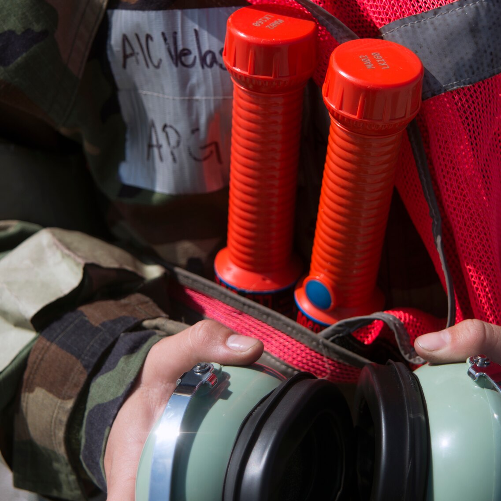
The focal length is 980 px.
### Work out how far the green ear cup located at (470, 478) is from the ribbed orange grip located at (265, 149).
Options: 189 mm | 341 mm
189 mm

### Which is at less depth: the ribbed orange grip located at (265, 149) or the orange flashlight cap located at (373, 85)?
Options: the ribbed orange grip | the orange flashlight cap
the orange flashlight cap

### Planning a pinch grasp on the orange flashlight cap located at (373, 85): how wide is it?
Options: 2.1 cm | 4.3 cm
4.3 cm

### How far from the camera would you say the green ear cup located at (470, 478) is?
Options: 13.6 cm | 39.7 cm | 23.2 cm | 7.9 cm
39.7 cm

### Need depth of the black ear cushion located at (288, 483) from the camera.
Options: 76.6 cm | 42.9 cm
42.9 cm

